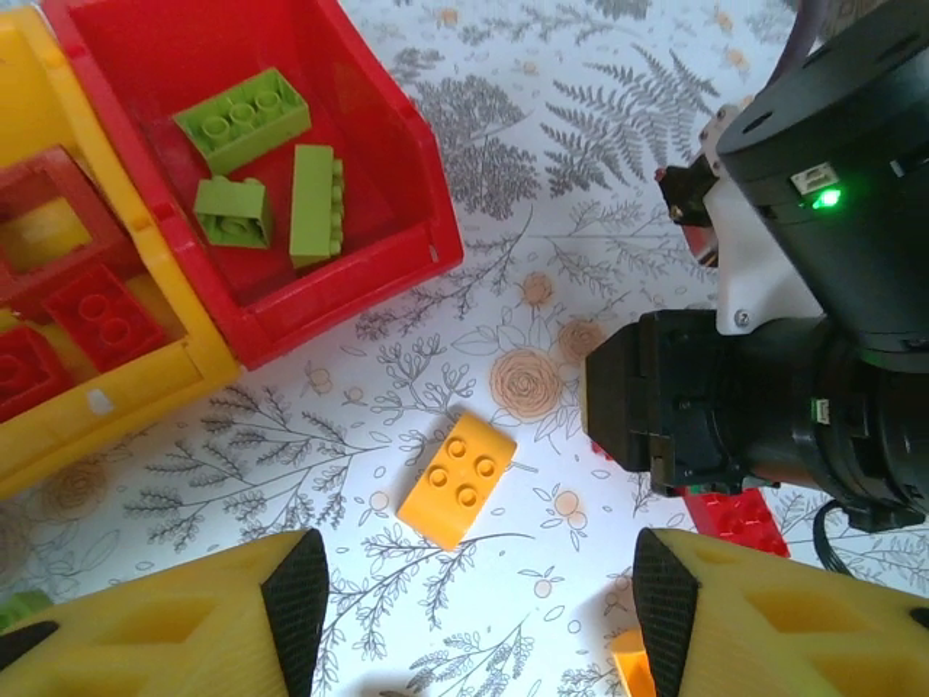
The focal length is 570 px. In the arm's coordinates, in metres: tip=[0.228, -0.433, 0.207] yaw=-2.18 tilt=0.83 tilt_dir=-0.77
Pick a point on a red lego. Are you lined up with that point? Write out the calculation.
Red lego: pixel (95, 308)
Going straight down, the gripper lands at: (411, 561)
Offset right in the image ≈ -0.152 m
Offset up in the image ≈ 0.111 m
Image right, in the arm's axes = (cos(yaw), sin(yaw)) = (cos(-2.18), sin(-2.18)) = (-0.572, -0.820)
Image up, in the arm's axes = (-sin(yaw), cos(yaw)) = (0.820, -0.572)
Move = offset right × image right + offset up × image up = -0.152 × (-0.572, -0.820) + 0.111 × (0.820, -0.572) = (0.178, 0.061) m
Goal = tip + move = (0.228, -0.433) + (0.178, 0.061) = (0.406, -0.372) m
Length of the move = √(0.178² + 0.061²) = 0.188 m
Lined up (within 0.02 m)? 0.188 ≥ 0.02, so no
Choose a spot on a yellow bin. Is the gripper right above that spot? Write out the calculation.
Yellow bin: pixel (47, 112)
Going straight down, the gripper lands at: (411, 561)
Offset right in the image ≈ -0.186 m
Offset up in the image ≈ 0.208 m
Image right, in the arm's axes = (cos(yaw), sin(yaw)) = (cos(-2.18), sin(-2.18)) = (-0.572, -0.820)
Image up, in the arm's axes = (-sin(yaw), cos(yaw)) = (0.820, -0.572)
Move = offset right × image right + offset up × image up = -0.186 × (-0.572, -0.820) + 0.208 × (0.820, -0.572) = (0.277, 0.034) m
Goal = tip + move = (0.228, -0.433) + (0.277, 0.034) = (0.505, -0.399) m
Length of the move = √(0.277² + 0.034²) = 0.279 m
Lined up (within 0.02 m)? 0.279 ≥ 0.02, so no
